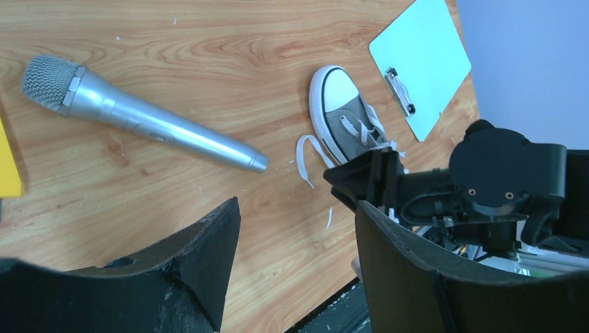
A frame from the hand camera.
Input: What is the Euclidean distance between pixel 321,230 and pixel 517,159? (in inches)
Output: 11.2 in
Input: Distance to pixel 321,230 exceeds distance to pixel 97,23 by how much? (in inches)
Output: 5.9 in
Input: How far is pixel 517,159 from me, looking through this camera? (in inches)
Output: 8.0 in
Input: Between pixel 97,23 and pixel 51,179, how far is it? (in inches)
Output: 6.2 in
Input: Measured from the camera, is pixel 127,160 farther than pixel 534,146?
Output: yes
Input: How far is pixel 127,160 away from pixel 534,146? (in inches)
Output: 13.8 in
